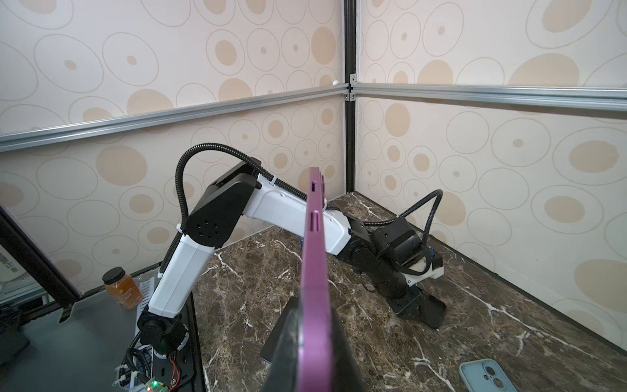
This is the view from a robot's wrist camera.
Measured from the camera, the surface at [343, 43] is 80cm away.
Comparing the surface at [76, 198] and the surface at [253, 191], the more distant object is the surface at [76, 198].
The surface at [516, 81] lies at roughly 46cm from the camera.
